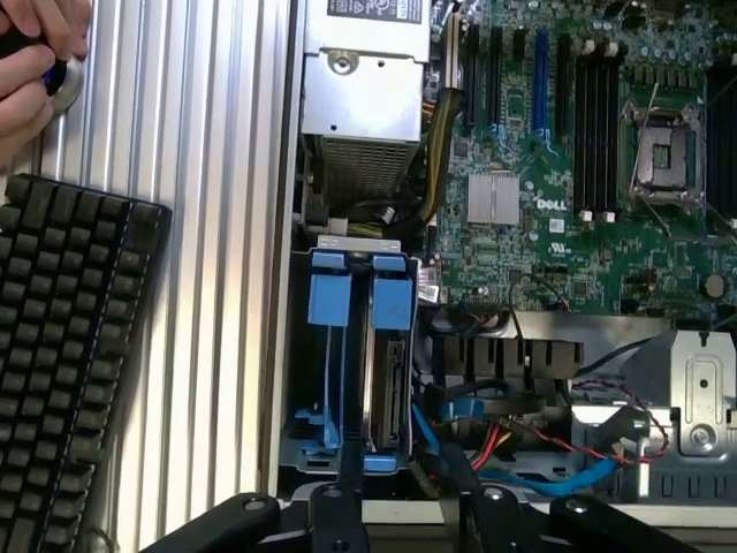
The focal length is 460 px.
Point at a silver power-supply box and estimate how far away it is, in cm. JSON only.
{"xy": [366, 46], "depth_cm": 23.4}
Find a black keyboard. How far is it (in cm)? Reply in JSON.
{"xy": [81, 248], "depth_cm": 35.1}
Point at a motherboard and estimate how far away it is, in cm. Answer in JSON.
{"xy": [590, 184], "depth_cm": 38.7}
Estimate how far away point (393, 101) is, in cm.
23.5
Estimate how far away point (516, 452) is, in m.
0.298
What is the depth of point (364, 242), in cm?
23.9
